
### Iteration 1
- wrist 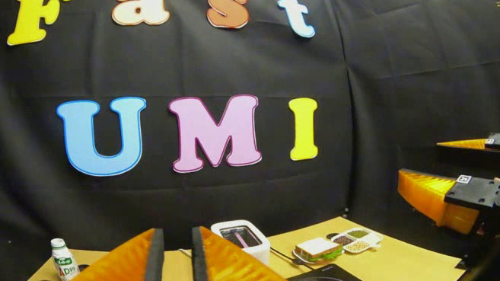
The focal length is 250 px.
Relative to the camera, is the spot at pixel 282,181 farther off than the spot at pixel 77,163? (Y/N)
Y

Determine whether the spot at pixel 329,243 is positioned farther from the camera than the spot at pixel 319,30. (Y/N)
N

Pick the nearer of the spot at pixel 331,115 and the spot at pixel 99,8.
The spot at pixel 99,8 is closer.


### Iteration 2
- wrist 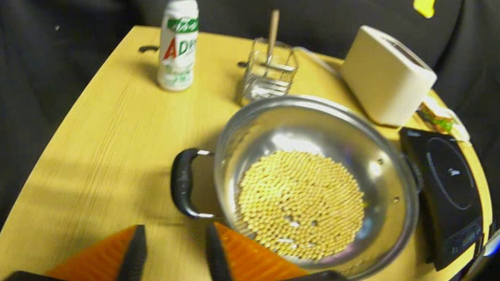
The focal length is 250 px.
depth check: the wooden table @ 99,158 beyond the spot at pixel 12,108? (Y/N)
N

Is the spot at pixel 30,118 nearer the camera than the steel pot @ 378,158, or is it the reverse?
The steel pot @ 378,158 is in front.

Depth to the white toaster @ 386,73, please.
Looks like 464 mm.

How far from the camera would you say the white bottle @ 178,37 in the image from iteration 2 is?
Looks like 318 mm.


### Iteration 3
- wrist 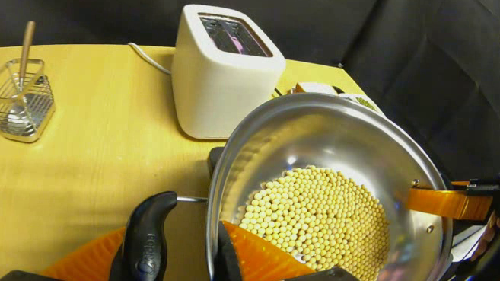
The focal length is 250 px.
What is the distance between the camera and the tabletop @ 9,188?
I'd estimate 209 mm.


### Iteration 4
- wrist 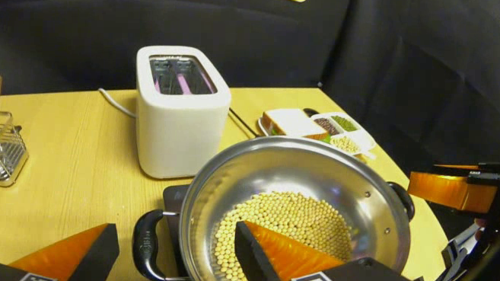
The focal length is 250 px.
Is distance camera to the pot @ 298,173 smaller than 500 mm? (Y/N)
Y

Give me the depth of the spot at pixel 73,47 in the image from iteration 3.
That's 450 mm.

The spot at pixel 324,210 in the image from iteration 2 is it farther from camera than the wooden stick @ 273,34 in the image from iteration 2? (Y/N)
N

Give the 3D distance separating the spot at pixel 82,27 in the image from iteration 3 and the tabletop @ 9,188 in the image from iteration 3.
I'd say 551 mm.

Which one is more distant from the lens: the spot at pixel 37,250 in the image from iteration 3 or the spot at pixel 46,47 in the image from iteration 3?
It's the spot at pixel 46,47 in the image from iteration 3.

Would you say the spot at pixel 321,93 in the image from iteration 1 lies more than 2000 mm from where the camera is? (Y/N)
N

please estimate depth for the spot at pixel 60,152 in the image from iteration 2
Estimated at 239 mm.

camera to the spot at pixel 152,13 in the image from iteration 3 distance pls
Looks like 562 mm.

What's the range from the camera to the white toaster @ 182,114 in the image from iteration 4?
Close to 300 mm.

